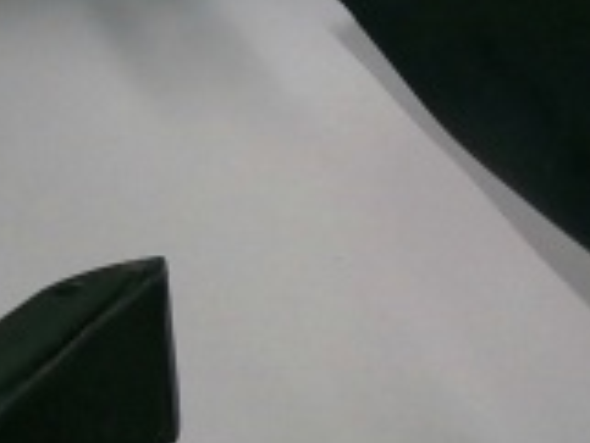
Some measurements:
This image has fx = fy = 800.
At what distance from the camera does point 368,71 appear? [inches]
11.7 inches, roughly.
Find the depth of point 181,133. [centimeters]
The depth is 29.9 centimeters.
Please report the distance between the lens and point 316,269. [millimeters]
It's about 237 millimeters away.
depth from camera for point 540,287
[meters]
Somewhere near 0.209 meters.
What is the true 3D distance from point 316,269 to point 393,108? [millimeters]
The distance is about 73 millimeters.
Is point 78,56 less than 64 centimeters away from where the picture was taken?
yep
